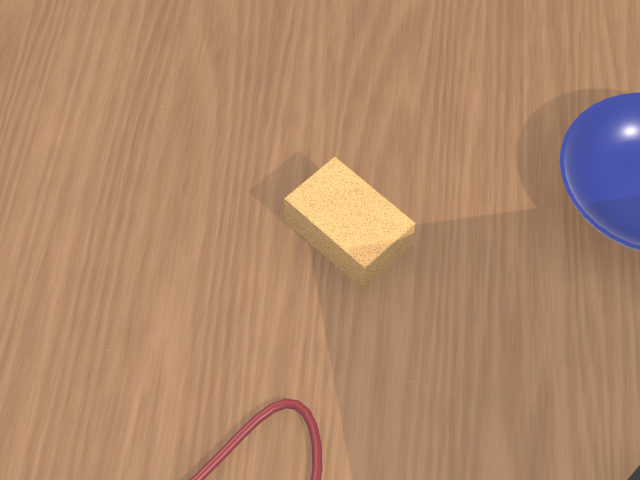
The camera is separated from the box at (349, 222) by 0.686 meters.
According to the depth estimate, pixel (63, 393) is 0.658 meters from the camera.
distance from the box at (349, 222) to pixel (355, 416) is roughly 0.123 meters
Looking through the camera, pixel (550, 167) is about 0.745 meters away.
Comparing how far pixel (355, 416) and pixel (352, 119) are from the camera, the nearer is pixel (355, 416).
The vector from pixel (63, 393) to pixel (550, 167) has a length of 0.360 meters.
